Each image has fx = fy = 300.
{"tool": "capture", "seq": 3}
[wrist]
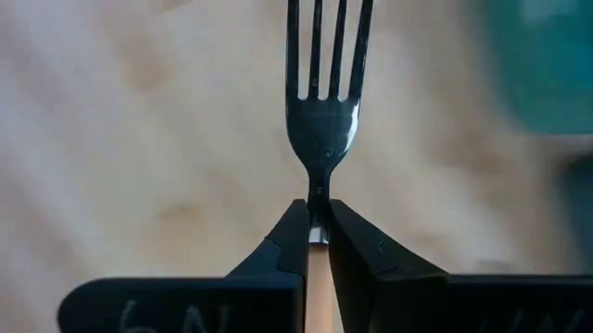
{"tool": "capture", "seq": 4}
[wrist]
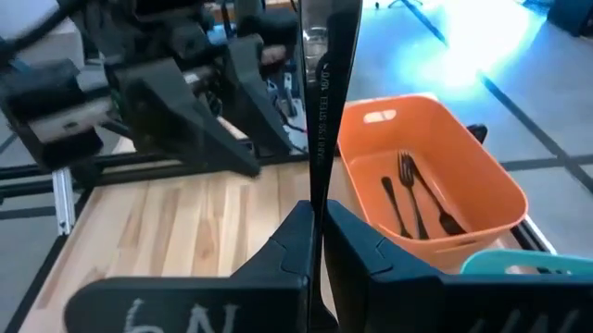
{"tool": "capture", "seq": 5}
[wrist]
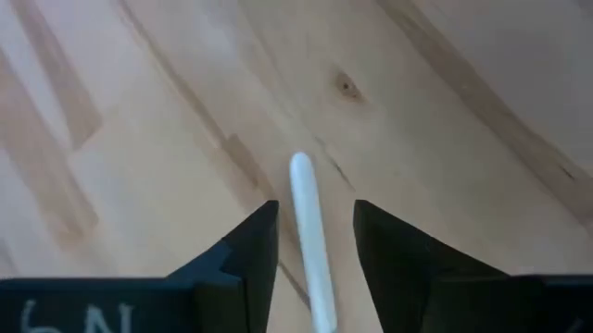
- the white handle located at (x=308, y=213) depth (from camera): 154 mm
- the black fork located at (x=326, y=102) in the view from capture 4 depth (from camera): 89 mm
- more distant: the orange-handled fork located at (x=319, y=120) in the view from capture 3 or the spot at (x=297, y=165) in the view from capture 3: The spot at (x=297, y=165) in the view from capture 3
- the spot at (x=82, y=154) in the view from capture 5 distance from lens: 207 mm
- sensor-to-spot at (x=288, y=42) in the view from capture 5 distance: 164 mm
